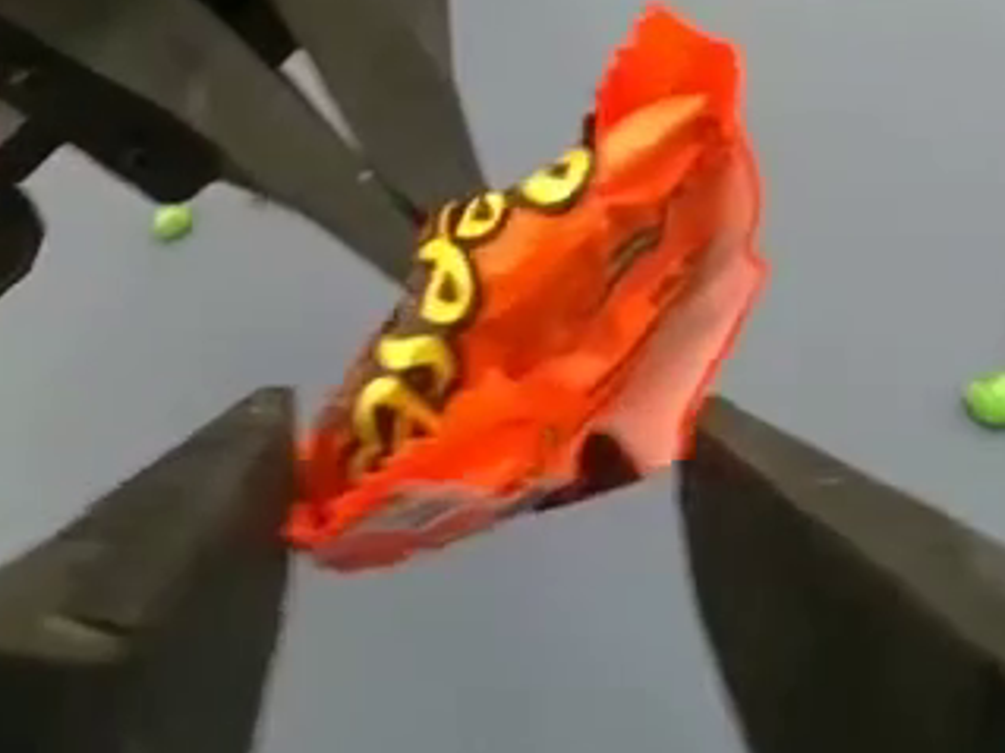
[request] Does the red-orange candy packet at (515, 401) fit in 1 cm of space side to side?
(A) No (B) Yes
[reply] A
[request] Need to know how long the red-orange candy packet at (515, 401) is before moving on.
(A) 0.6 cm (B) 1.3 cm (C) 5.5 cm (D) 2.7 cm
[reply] C
